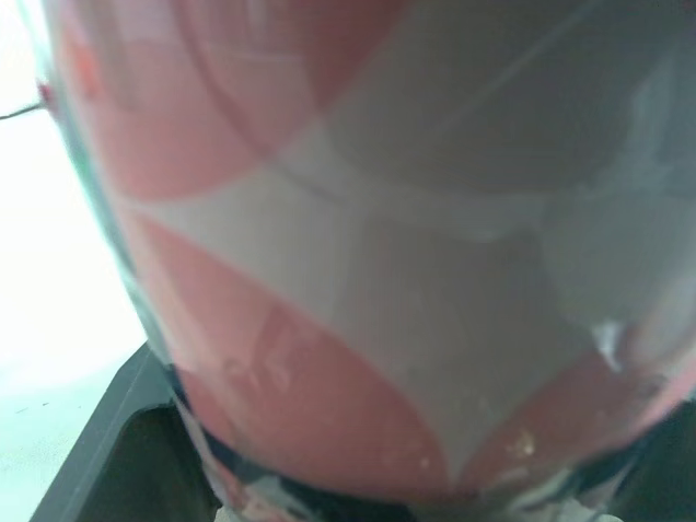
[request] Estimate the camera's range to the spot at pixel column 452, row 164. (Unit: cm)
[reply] Depth: 4.1 cm.
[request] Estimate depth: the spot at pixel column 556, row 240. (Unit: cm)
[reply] About 4.7 cm from the camera.
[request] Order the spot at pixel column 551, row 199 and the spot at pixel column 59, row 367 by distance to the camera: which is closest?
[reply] The spot at pixel column 551, row 199.
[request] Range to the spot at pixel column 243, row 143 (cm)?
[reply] Roughly 4.1 cm from the viewpoint.
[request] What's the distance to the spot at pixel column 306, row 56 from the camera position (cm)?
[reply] The depth is 3.8 cm.
